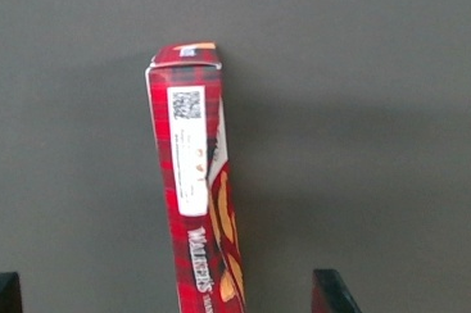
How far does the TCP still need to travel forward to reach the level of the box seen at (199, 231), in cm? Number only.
12.1

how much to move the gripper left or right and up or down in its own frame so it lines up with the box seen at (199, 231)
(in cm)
1.3 to the right / 3.6 down

